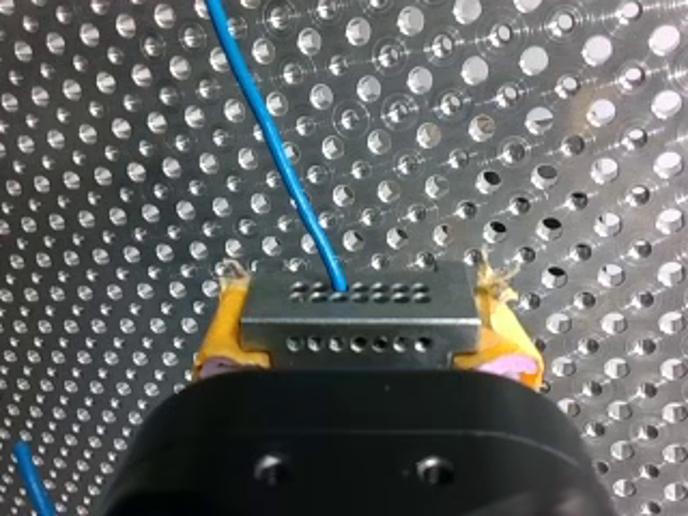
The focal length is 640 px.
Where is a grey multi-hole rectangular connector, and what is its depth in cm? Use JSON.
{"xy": [400, 323], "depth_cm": 11.4}
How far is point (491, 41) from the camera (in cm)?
21.8
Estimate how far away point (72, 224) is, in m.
0.327
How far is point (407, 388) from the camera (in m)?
0.085
